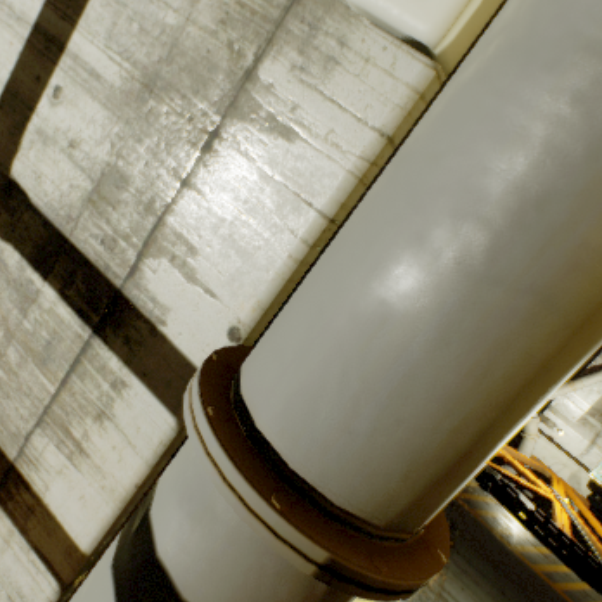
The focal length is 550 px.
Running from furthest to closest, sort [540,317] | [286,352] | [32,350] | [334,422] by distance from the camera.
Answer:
[32,350], [286,352], [334,422], [540,317]

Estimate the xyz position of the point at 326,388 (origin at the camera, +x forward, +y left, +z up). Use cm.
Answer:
(94, -4, -15)

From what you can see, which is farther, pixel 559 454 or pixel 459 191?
pixel 559 454

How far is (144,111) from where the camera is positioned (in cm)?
178

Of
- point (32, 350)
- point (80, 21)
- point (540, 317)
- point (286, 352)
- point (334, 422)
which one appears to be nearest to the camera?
point (540, 317)

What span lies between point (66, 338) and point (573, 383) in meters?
17.9

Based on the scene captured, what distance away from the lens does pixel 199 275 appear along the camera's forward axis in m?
1.72

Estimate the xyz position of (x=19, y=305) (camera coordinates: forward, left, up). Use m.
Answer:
(2.02, 1.05, -0.02)

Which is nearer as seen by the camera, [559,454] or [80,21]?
[80,21]

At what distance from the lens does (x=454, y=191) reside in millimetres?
865

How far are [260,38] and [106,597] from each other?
1.51 meters

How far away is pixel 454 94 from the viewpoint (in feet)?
3.09

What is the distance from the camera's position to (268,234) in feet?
5.32

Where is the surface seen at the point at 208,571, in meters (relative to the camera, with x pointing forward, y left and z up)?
(1.04, 0.18, -0.51)

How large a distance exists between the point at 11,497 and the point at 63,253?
3.18 ft

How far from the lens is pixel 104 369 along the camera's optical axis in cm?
187

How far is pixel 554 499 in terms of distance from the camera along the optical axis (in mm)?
15517

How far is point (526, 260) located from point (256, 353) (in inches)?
21.2

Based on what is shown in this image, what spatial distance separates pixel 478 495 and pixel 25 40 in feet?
40.7

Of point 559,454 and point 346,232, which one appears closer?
point 346,232

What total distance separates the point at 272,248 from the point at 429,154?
0.77m

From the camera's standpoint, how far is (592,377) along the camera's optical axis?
55.7ft

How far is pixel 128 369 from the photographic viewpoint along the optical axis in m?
1.83
